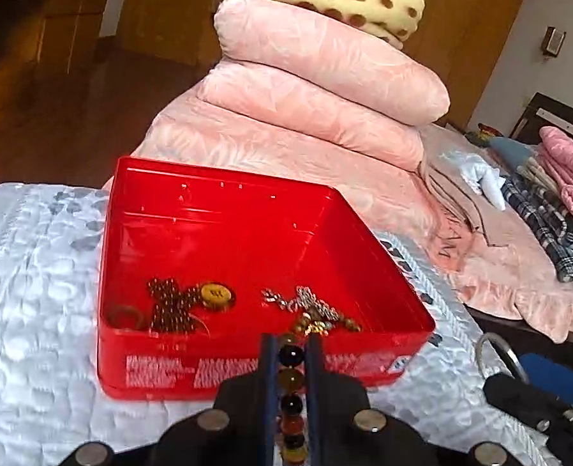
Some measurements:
Checking point (293, 143) against point (32, 195), the one with less depth is point (32, 195).
From the viewpoint of this photo, point (36, 230) is 324 millimeters away.
The vector from point (32, 195) to point (410, 178) has a length of 927 millimeters.
Of point (376, 217) and point (512, 137), the camera is farther from point (512, 137).
The scene depth at point (410, 178) is 1045 millimeters.
